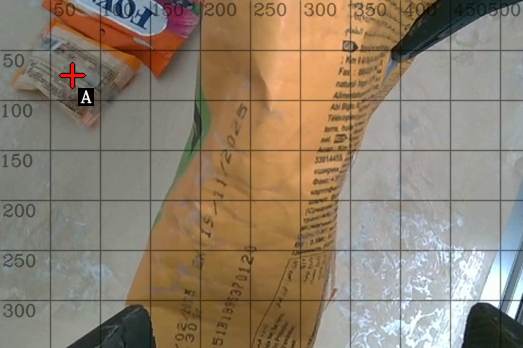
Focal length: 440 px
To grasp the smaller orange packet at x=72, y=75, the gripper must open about 8.4 centimeters.
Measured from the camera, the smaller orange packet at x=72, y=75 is 39.0 centimeters away.
